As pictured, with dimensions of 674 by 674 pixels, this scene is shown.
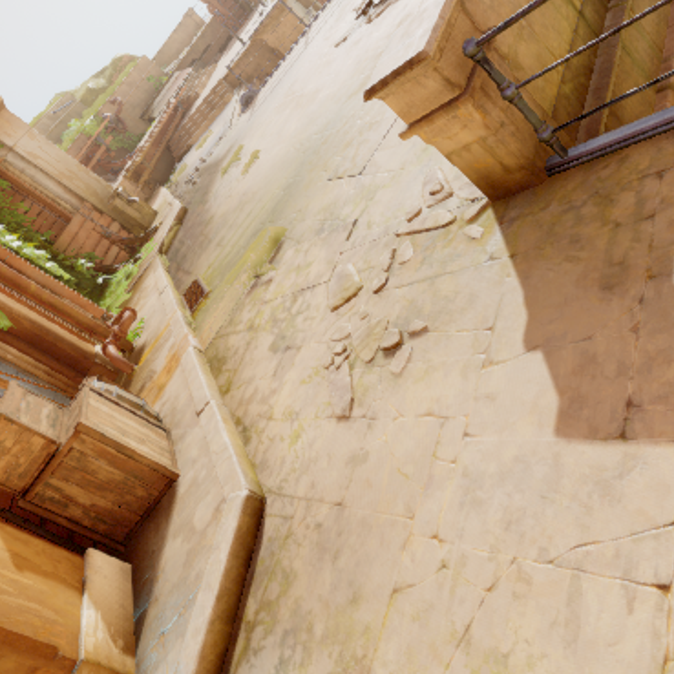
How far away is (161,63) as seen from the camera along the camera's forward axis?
29529 millimetres

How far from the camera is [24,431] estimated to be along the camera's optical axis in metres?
4.52

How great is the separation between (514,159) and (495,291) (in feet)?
2.79

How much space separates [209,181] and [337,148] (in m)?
6.34

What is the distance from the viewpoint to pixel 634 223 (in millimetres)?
3036

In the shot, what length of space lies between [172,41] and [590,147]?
3194 centimetres

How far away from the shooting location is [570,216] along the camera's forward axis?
341 cm

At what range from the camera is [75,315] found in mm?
8275

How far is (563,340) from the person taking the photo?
9.76 ft

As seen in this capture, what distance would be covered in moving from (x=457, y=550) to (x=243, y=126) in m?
12.4

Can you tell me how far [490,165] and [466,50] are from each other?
30.9 inches

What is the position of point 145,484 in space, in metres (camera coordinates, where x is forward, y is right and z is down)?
(4.96, -1.65, 1.24)

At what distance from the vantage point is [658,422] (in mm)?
2418

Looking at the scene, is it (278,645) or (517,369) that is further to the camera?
(278,645)

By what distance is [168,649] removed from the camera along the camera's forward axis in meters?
3.76

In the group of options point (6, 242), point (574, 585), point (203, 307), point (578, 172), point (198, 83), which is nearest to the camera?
point (574, 585)

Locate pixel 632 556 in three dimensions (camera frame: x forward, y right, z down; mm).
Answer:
(2234, 1038, 767)

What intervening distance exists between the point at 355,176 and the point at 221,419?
2.99 m

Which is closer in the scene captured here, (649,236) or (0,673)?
(649,236)

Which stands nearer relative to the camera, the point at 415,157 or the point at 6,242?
the point at 415,157

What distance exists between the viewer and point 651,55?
5.00 m

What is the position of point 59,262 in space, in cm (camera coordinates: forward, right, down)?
(1223, -610, -166)

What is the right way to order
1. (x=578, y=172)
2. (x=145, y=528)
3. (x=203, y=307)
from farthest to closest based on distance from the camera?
(x=203, y=307) > (x=145, y=528) > (x=578, y=172)
